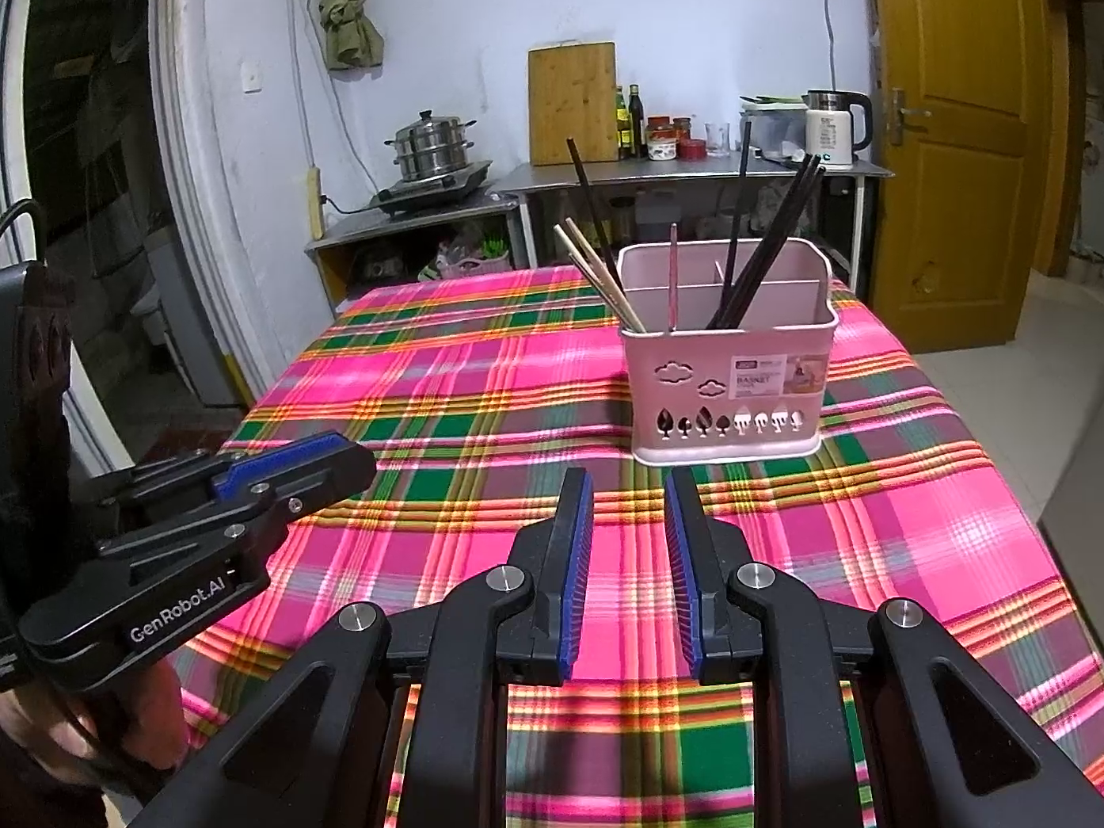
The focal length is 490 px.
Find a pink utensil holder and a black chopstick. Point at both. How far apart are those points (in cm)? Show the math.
Pink utensil holder: at (739, 393), depth ~ 33.2 cm
Black chopstick: at (761, 261), depth ~ 27.3 cm
Gap across the image ~ 8.0 cm
Depth gap = 33.2 - 27.3 = 5.9 cm
Distance = sqrt(gap across the image**2 + depth gap**2) = sqrt(8.0**2 + 5.9**2) = 9.9 cm
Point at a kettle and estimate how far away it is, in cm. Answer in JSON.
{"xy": [831, 143], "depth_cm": 120.8}
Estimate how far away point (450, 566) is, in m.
0.295
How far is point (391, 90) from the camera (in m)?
1.507
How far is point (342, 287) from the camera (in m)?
1.488
